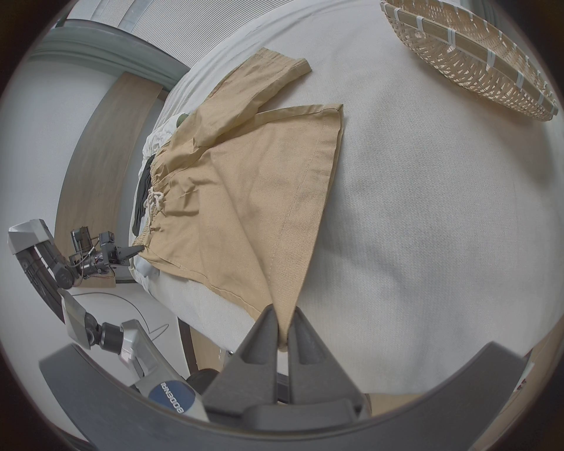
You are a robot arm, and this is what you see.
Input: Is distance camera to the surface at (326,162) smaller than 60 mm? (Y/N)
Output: N.
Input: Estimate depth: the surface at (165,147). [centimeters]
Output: About 32.7 cm.
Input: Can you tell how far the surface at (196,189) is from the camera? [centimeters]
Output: About 24.0 cm.
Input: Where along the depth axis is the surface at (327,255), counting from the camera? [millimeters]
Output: About 139 mm.
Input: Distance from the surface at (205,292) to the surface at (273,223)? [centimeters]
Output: About 19.4 cm.
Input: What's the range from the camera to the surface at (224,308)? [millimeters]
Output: About 206 mm.
